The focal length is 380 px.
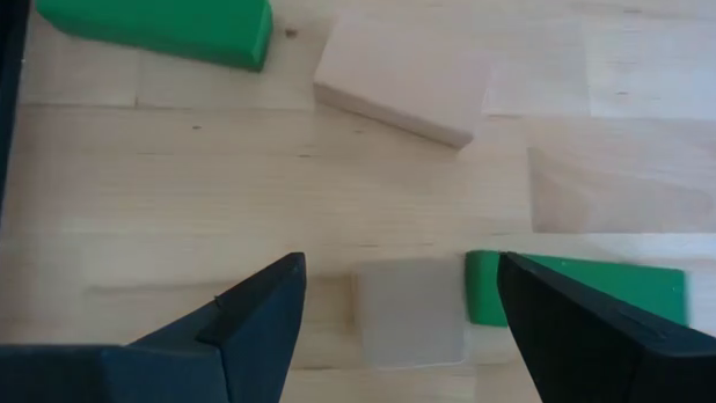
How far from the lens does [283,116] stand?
5.73 inches

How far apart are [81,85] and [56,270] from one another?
6.7 cm

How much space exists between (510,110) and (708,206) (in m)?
0.100

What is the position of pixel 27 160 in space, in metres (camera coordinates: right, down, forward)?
(-0.117, -0.015, 0.133)

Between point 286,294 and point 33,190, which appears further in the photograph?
point 33,190

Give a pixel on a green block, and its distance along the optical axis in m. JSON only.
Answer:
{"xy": [640, 288], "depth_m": 0.140}

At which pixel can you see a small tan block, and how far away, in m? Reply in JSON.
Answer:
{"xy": [408, 310], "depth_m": 0.140}

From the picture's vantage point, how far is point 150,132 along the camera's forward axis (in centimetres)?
13.9

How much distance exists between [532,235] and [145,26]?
0.545 feet

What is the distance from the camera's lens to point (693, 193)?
163 millimetres

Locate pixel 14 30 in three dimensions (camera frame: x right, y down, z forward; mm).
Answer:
(-120, -60, 133)

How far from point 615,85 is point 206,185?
179 millimetres

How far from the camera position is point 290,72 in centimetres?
14.8

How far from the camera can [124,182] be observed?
135 mm

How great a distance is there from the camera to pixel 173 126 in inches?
5.52

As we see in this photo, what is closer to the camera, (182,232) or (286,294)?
(286,294)

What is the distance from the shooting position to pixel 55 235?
0.426 ft

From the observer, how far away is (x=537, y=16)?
16.6cm

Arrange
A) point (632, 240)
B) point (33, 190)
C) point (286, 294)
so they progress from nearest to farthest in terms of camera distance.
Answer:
point (286, 294) → point (33, 190) → point (632, 240)
